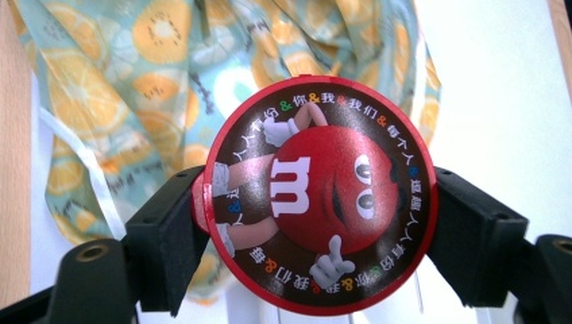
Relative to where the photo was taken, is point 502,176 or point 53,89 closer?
point 53,89

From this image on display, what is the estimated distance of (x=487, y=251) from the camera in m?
0.067

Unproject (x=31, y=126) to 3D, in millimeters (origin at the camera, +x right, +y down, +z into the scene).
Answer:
(-171, -24, 196)

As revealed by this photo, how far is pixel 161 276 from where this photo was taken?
0.220 feet

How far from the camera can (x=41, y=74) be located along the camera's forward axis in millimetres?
169

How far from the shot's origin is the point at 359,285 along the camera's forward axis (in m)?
0.079

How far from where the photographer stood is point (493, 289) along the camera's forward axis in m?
0.070

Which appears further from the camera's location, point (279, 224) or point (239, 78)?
point (239, 78)

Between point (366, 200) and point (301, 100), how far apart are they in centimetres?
3.2

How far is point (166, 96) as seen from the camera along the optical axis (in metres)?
0.205

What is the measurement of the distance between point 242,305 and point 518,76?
13.86 inches

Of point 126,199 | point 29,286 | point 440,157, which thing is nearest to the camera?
point 126,199

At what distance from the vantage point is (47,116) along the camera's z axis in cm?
17.1

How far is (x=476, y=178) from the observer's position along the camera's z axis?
27.5cm

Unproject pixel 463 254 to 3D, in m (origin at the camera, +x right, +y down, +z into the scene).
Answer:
(0.045, 0.023, 0.073)

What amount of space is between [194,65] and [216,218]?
0.559ft
